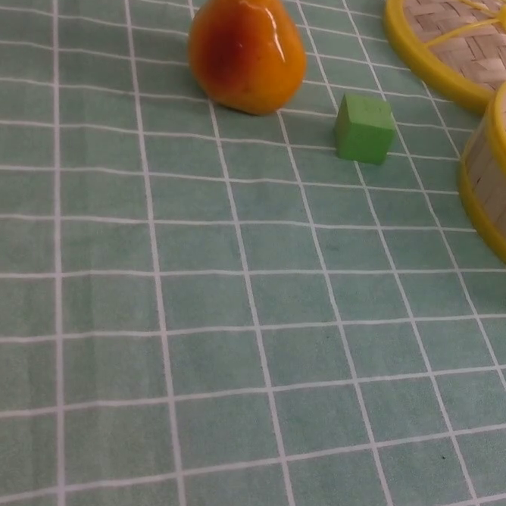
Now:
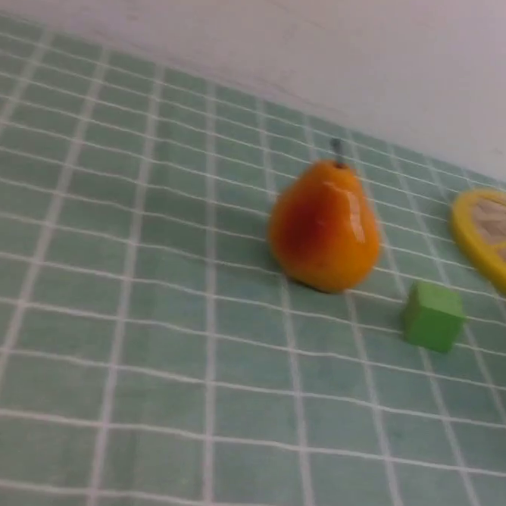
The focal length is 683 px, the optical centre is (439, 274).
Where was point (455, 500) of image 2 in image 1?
[389, 300]
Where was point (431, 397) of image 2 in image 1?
[365, 209]
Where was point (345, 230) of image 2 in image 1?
[266, 51]
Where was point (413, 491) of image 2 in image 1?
[350, 297]
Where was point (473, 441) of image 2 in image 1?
[406, 246]
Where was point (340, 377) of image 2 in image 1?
[276, 201]
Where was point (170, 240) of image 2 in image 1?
[89, 79]
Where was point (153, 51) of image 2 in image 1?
out of view
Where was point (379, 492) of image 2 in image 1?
[319, 302]
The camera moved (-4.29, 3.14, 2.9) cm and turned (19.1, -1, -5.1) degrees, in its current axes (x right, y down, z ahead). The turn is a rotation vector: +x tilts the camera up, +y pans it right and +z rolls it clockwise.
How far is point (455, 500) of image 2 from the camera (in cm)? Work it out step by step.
Same point in image 1: (389, 300)
Lens distortion: small
Corrected for the turn = (389, 300) rotated by (-19.1, 1, 5.1) degrees = (385, 535)
Disparity in x = 385 - 455 = -70 px
Pixels from centre = 385 - 439 = -54 px
Depth = (focal length * move right - pixels from centre * move ahead) / disparity = (683 * (-4.29) - (-54) * 2.9) / (-70) = (-2930.07 - (-156.6)) / (-70) = -2773.47 / (-70) = 39.6 cm
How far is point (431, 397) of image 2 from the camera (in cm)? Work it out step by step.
Same point in image 1: (365, 209)
Lens distortion: small
Corrected for the turn = (365, 209) rotated by (-19.1, 1, 5.1) degrees = (371, 434)
Disparity in x = 371 - 431 = -60 px
Pixels from centre = 371 - 439 = -68 px
Depth = (focal length * move right - pixels from centre * move ahead) / disparity = (683 * (-4.29) - (-68) * 2.9) / (-60) = (-2930.07 - (-197.2)) / (-60) = -2732.87 / (-60) = 45.5 cm
